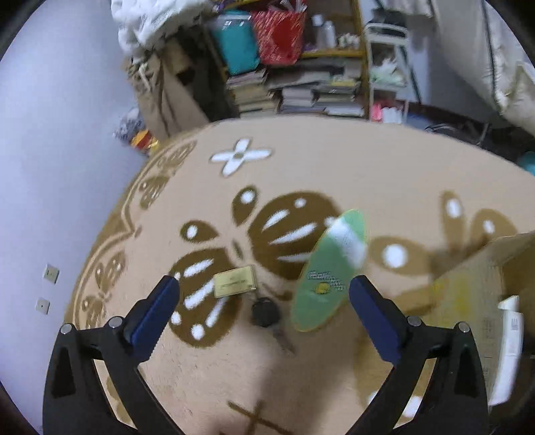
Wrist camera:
breadth of the gold card located at [235, 280] ... 30 mm
farther of the rug located at [334, 167] and the black key fob located at [264, 313] ... the rug
estimated depth of the green oval disc located at [329, 270] ... 202 mm
